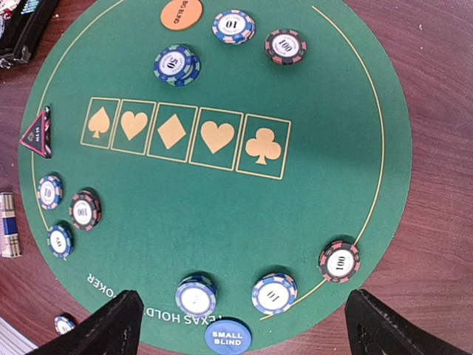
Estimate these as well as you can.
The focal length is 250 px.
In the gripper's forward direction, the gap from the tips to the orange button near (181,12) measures 23.0 centimetres.
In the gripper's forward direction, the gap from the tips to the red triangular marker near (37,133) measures 17.8 centimetres.
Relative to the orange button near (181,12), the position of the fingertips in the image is lower.
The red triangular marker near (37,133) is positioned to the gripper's left.
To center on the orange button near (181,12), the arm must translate left.
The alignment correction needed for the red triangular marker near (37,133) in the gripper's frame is 25.7 centimetres to the left and 3.9 centimetres up.
